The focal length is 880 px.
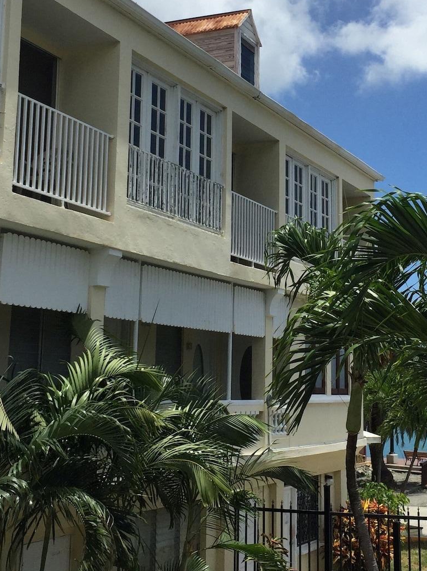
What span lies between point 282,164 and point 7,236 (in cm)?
774

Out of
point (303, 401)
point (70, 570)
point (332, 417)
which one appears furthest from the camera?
point (332, 417)

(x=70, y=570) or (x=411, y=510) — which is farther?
(x=411, y=510)

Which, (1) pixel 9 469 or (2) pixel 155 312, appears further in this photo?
(2) pixel 155 312

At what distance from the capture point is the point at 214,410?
10679 millimetres

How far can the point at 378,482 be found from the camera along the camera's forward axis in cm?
2007

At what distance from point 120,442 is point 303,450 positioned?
8.13m

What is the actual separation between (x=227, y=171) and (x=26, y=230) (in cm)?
508

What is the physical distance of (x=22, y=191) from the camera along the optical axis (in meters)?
10.5

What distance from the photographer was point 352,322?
683 cm

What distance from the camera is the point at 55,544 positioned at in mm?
10628

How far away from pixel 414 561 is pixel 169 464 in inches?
510

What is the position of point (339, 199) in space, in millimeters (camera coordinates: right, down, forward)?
(2688, -1830, 18703)

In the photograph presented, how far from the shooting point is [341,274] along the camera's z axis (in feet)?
22.5

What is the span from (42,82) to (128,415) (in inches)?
205

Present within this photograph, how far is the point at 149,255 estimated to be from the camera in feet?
38.2

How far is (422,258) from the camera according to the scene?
658 cm

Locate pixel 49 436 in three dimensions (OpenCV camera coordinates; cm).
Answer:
(-144, 132, 804)

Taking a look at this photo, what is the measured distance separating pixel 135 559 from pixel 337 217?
11.0 m

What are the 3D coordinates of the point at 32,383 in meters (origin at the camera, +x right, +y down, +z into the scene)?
(-1.78, 0.96, 8.93)

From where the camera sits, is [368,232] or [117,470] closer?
[368,232]

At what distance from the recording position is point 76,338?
10.3 metres

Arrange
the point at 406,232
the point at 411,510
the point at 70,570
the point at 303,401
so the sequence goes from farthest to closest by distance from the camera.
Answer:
1. the point at 411,510
2. the point at 70,570
3. the point at 303,401
4. the point at 406,232
